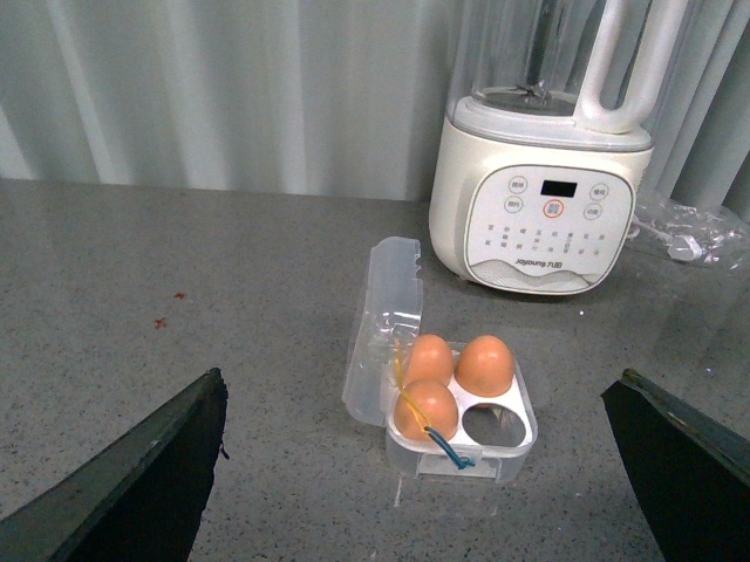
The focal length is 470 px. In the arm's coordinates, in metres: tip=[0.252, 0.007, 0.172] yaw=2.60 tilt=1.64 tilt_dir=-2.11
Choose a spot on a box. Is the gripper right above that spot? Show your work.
Box: at (504, 439)
Going straight down, the gripper lands: below the image
Gap right in the image ≈ 0.081 m
Gap up in the image ≈ 0.150 m
Image right, in the arm's axes = (cos(yaw), sin(yaw)) = (cos(2.60), sin(2.60)) = (-0.857, 0.516)
Image up, in the arm's axes = (-sin(yaw), cos(yaw)) = (-0.516, -0.857)
Move = gap right × image right + gap up × image up = 0.081 × (-0.857, 0.516) + 0.150 × (-0.516, -0.857) = (-0.147, -0.087) m
Target = tip + move = (0.252, 0.007) + (-0.147, -0.087) = (0.105, -0.080) m
Length of the move = √((-0.147)² + (-0.087)²) = 0.171 m
Lined up (within 0.02 m)? 0.171 ≥ 0.02, so no
